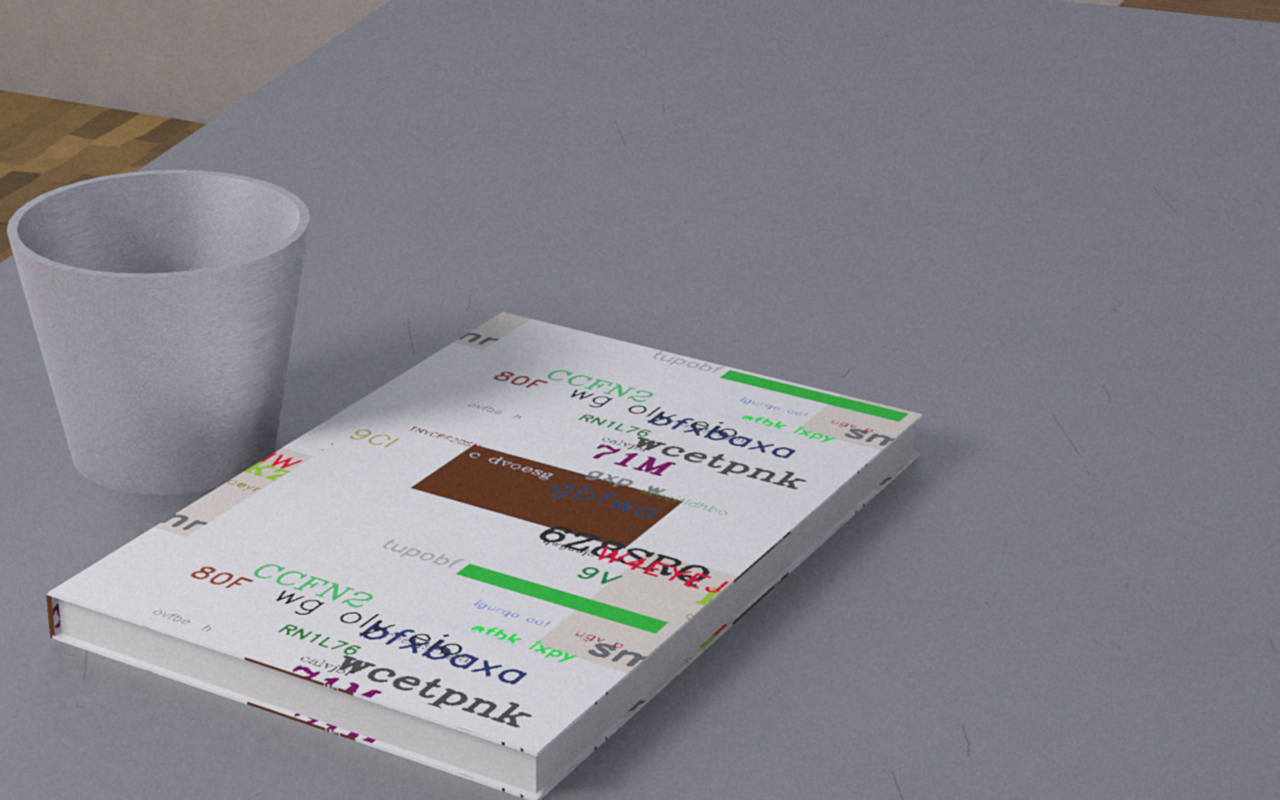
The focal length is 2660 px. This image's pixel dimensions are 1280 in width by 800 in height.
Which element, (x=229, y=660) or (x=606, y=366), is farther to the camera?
(x=606, y=366)

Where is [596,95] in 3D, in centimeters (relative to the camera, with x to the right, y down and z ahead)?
(-1.9, -13.5, 118.1)

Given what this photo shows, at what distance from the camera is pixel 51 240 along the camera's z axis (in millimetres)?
837

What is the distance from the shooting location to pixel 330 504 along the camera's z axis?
785 millimetres

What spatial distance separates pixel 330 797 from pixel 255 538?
0.382 ft

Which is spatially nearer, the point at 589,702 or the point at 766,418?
the point at 589,702

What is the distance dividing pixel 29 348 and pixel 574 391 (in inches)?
7.89

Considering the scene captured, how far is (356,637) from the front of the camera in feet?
2.343

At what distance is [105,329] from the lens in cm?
78.8

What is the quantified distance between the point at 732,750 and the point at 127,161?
2912mm

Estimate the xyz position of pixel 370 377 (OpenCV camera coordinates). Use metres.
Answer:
(-0.092, -0.008, 0.903)

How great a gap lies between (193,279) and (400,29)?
508 mm

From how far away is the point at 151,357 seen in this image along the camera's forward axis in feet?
2.598

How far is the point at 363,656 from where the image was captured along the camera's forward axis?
705 millimetres

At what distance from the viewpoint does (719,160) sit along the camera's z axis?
3.630ft

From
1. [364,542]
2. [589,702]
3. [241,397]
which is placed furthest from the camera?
[241,397]

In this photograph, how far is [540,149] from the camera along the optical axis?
111.5 cm
